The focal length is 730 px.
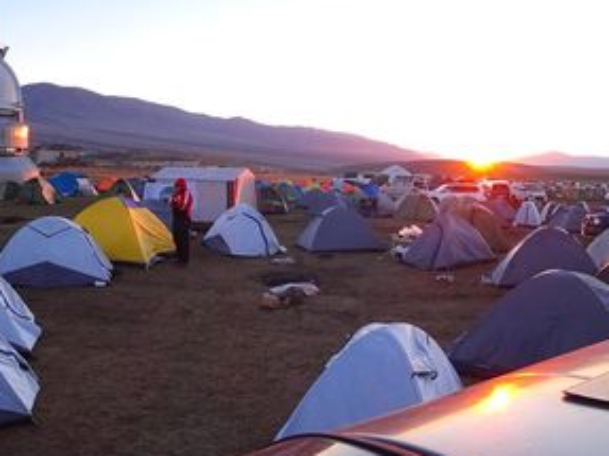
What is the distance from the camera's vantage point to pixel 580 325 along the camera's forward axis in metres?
7.53

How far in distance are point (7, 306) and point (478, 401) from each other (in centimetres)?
859

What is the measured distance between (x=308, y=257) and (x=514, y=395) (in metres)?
16.7

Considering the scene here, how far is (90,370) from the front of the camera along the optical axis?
8.75 metres

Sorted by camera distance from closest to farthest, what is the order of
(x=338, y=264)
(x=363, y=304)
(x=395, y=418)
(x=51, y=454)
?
1. (x=395, y=418)
2. (x=51, y=454)
3. (x=363, y=304)
4. (x=338, y=264)

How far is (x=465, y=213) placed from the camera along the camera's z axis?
65.7ft

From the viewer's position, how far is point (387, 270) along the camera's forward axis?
1680 cm

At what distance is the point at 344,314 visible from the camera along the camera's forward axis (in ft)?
39.2

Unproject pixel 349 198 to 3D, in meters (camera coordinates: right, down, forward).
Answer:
(2.11, -1.36, 33.95)

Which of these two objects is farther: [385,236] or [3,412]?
[385,236]

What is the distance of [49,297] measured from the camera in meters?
13.0

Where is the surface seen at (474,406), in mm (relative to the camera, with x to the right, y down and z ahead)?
(483, 507, 2039)

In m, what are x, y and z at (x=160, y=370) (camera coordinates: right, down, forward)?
(-1.73, 1.72, 8.81)

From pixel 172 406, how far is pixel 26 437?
4.78 feet

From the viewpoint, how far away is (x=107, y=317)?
38.1 ft

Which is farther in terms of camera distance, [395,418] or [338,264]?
[338,264]

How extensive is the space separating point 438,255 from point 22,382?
37.7ft

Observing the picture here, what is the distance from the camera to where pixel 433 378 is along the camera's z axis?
19.0 feet

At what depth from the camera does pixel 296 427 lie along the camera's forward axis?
575 cm

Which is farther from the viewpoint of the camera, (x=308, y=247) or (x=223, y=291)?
(x=308, y=247)

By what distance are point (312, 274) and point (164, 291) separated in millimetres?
3626

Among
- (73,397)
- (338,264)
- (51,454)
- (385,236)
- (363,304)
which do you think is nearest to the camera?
(51,454)

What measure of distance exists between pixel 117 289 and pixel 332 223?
756 cm
